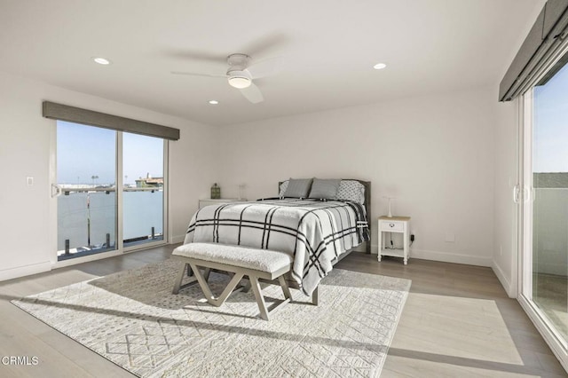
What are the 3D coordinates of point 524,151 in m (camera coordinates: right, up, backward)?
(2.07, 0.33, -2.51)

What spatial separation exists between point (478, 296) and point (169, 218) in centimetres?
463

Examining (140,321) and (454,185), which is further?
(454,185)

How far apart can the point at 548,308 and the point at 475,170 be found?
2.11 meters

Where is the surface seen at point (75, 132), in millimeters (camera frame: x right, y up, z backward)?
(-2872, 778, -4008)

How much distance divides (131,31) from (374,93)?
9.69ft

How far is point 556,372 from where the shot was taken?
5.34 ft

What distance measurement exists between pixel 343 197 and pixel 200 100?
8.43 ft

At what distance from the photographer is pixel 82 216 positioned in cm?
411

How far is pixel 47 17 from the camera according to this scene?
7.15ft

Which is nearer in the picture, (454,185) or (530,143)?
(530,143)

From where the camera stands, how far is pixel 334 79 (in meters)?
3.45

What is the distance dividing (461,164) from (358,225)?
1.61m

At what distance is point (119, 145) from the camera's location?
14.7 feet

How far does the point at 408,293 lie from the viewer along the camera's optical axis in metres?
2.79

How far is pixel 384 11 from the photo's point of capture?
2100 millimetres

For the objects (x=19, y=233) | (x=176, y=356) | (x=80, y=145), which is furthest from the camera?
(x=80, y=145)

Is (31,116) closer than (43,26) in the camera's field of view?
No

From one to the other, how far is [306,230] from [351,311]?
756 millimetres

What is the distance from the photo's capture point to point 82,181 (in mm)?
4074

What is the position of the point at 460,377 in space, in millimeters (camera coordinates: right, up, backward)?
(957, -1024, -1577)

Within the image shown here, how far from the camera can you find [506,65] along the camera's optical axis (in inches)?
117

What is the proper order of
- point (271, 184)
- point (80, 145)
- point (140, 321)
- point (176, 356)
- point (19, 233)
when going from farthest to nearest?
point (271, 184)
point (80, 145)
point (19, 233)
point (140, 321)
point (176, 356)
